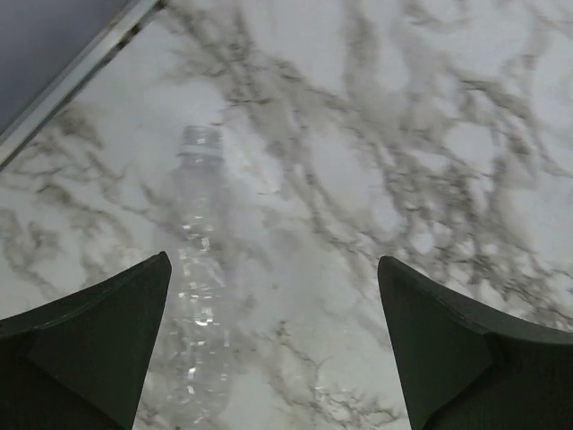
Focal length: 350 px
If the photo were a map with north at the top, would the bottle at x=190, y=367 be south of the white cap at x=201, y=141?
Answer: Yes
Which of the bottle at x=190, y=367 or the white cap at x=201, y=141 would a wiper moving upward from the image's bottom border reach sooner?
Answer: The bottle
